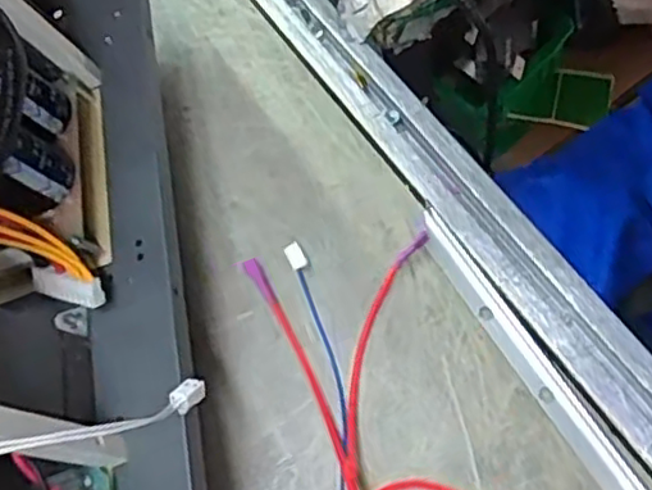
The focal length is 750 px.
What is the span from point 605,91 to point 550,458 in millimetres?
615

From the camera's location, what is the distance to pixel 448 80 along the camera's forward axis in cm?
80.3

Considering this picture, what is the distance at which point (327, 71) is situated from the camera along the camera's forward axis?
49.9 cm

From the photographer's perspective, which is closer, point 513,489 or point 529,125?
point 513,489

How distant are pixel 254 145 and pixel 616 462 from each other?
0.897ft

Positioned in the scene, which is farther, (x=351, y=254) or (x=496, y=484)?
(x=351, y=254)

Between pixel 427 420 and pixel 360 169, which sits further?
pixel 360 169

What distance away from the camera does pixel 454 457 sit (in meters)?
0.387

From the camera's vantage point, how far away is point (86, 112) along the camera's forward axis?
450 millimetres

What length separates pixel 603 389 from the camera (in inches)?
15.30

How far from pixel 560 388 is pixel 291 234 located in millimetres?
173

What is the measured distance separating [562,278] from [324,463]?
16.0 centimetres

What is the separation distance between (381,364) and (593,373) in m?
0.112

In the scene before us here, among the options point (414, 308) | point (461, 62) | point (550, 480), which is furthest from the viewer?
point (461, 62)

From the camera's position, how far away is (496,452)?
38.4 centimetres

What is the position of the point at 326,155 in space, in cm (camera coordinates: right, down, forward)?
(0.0, -5.5, 46.4)

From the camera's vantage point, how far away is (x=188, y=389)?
34.3 centimetres

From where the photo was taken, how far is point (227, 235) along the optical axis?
45.3 centimetres

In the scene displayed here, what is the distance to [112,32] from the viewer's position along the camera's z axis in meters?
0.472

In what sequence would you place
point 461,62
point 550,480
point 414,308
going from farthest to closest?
point 461,62 > point 414,308 > point 550,480

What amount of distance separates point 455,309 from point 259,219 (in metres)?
0.128

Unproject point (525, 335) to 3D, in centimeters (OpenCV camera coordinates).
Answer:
(10.7, 4.8, 40.4)

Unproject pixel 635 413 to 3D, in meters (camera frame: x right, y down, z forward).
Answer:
(0.158, 0.086, 0.383)
